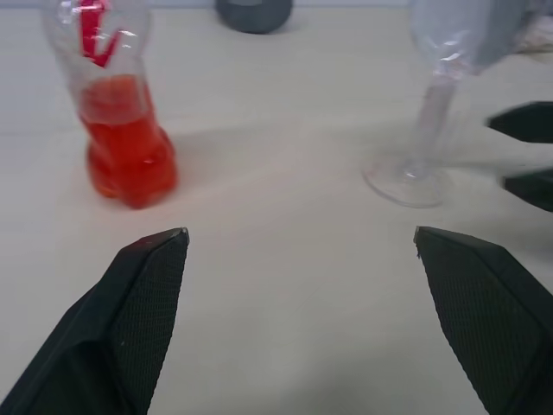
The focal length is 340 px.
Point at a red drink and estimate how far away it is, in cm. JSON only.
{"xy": [131, 153], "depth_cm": 21.3}
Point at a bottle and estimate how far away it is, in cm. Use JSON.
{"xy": [97, 36], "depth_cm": 16.9}
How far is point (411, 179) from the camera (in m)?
0.293
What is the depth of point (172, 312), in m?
0.088
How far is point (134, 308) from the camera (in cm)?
6.6
